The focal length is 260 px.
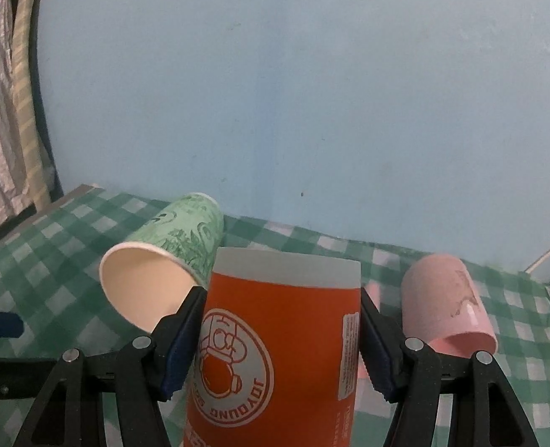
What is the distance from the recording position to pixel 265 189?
1.025 feet

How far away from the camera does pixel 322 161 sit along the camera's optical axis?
277 millimetres

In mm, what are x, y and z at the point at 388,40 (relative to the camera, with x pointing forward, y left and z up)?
(192, -112, 182)

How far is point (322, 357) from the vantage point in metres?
0.072

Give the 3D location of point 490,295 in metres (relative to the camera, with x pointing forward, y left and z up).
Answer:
(0.227, -0.263, -0.087)

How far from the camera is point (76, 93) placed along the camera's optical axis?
316 millimetres

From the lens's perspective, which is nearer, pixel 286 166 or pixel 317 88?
pixel 317 88

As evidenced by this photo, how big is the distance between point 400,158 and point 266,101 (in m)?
0.157

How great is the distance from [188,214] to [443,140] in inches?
10.40

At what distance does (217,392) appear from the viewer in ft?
0.230

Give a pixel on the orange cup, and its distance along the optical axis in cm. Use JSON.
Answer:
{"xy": [275, 358], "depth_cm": 7.0}

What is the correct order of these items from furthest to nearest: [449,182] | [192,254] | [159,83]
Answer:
[159,83]
[449,182]
[192,254]

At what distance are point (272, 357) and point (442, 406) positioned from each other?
0.168 metres

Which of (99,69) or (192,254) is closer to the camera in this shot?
(192,254)

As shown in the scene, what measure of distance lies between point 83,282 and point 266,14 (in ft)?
1.097

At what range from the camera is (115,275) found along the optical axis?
0.168 meters

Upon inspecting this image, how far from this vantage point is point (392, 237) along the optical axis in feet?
0.969

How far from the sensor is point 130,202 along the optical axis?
34.9 cm
